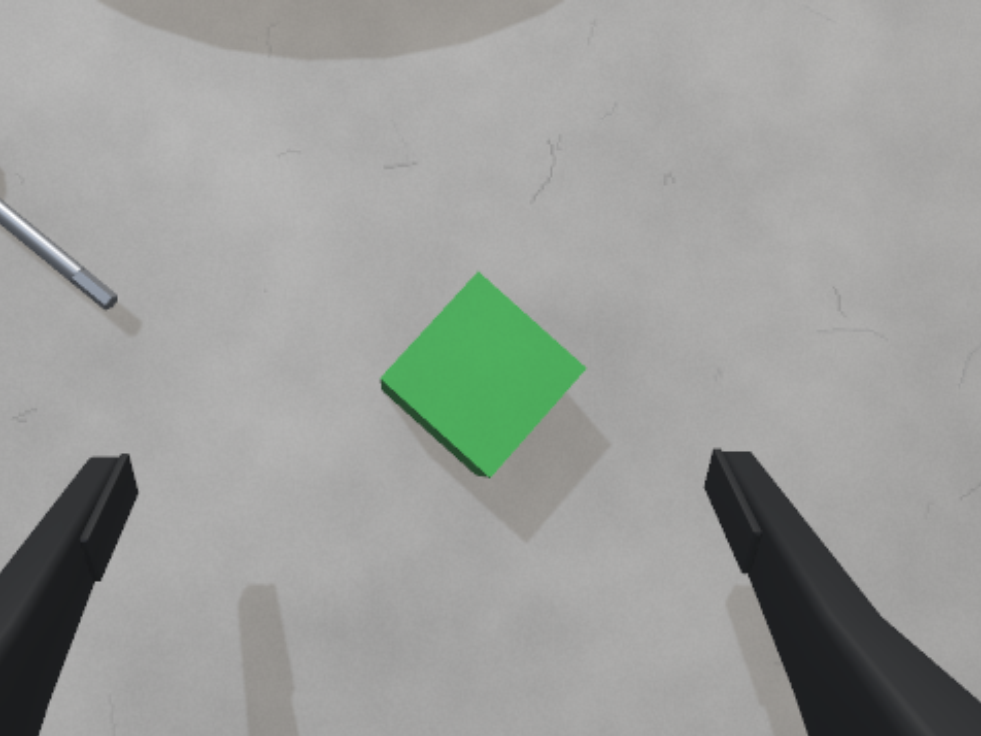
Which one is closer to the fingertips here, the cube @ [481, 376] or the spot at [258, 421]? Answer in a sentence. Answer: The cube @ [481, 376] is the closer one.
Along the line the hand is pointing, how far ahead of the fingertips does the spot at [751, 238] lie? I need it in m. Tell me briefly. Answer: 0.080 m ahead.
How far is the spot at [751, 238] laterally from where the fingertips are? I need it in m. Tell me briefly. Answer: Roughly 0.084 m right for the spot at [751, 238].
